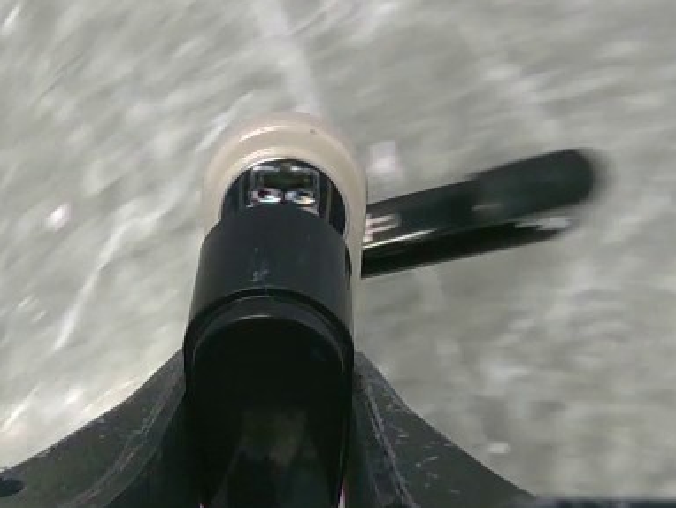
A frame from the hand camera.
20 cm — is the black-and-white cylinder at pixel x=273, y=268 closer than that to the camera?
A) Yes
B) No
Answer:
A
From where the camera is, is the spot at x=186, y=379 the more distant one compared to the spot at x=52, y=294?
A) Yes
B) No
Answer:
B
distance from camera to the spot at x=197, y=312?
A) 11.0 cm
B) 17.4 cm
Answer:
A
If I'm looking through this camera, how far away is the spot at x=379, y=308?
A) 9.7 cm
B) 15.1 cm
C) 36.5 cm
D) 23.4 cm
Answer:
C
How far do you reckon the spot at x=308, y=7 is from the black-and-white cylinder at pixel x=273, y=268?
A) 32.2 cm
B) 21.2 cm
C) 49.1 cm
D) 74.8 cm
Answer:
A
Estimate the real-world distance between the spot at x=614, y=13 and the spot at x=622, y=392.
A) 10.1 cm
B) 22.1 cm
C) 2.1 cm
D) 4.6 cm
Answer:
B
